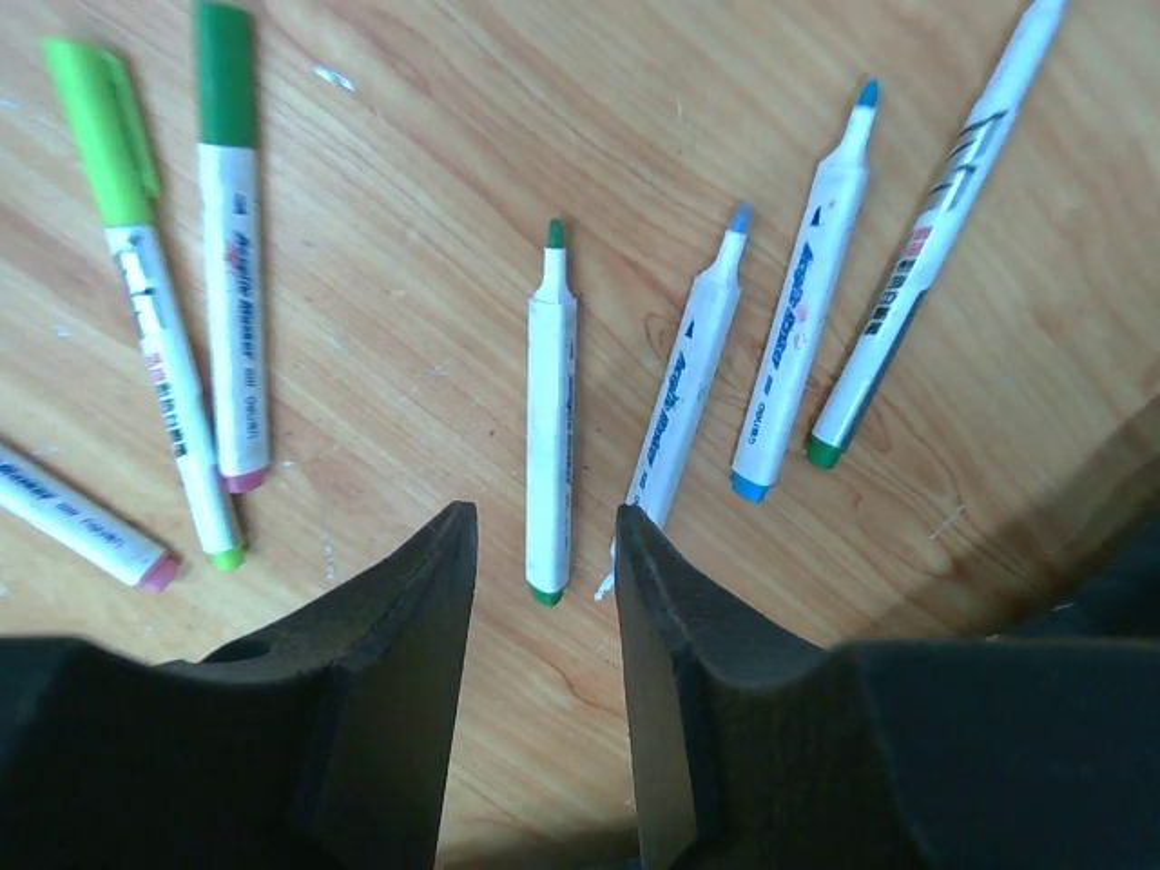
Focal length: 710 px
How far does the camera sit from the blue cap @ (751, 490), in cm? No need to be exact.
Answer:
20
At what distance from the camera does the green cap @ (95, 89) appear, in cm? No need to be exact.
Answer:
16
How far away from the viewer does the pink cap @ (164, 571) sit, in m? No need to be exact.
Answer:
0.21
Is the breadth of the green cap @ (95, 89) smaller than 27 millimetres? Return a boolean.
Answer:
True
